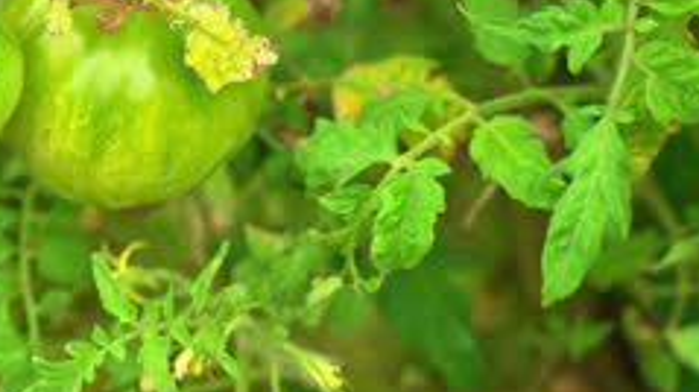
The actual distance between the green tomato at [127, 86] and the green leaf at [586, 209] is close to 5.5 in.
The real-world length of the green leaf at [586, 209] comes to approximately 2.0 in.
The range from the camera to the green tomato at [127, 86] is 28.0 in.
